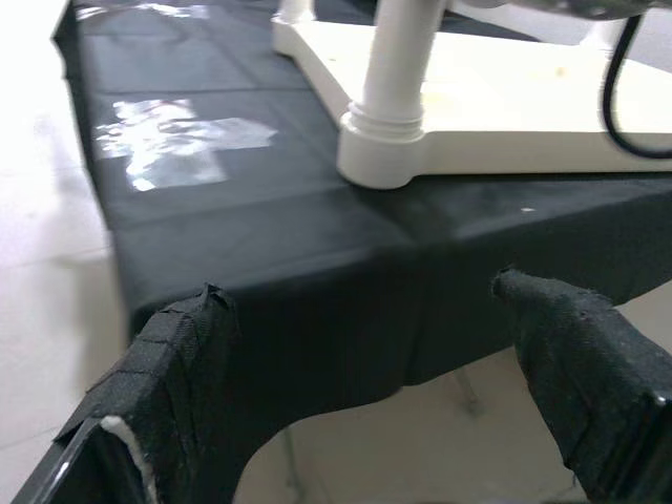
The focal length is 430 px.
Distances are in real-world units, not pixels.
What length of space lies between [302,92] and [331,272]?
0.797 feet

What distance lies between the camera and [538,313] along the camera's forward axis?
0.284ft

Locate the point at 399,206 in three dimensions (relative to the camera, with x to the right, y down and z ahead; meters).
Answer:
(0.038, -0.027, 0.255)

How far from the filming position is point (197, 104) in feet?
1.117

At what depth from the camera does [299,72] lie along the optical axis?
435 millimetres

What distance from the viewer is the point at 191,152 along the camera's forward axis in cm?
27.9

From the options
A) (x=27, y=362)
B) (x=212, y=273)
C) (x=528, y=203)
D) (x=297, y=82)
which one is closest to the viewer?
(x=212, y=273)

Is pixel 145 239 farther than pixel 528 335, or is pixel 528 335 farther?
pixel 145 239

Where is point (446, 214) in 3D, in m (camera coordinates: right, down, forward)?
(0.065, -0.021, 0.250)

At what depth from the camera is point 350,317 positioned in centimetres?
21.5

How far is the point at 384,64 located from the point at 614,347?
20.4cm

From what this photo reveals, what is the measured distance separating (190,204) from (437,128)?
156 mm

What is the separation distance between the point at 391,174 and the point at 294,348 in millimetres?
122

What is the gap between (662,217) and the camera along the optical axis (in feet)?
0.999

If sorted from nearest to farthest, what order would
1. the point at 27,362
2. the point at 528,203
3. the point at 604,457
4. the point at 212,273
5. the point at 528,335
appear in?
1. the point at 604,457
2. the point at 528,335
3. the point at 212,273
4. the point at 528,203
5. the point at 27,362

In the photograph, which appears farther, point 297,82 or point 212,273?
point 297,82

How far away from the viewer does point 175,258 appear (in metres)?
0.198

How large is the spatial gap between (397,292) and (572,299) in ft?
0.467

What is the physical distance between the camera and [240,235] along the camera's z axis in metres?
0.219

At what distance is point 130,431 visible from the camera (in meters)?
0.060

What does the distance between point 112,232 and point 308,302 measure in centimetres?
10.4

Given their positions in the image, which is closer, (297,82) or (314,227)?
(314,227)

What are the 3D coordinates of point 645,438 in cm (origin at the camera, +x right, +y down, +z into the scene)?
(4.4, 2.7, 6.0)
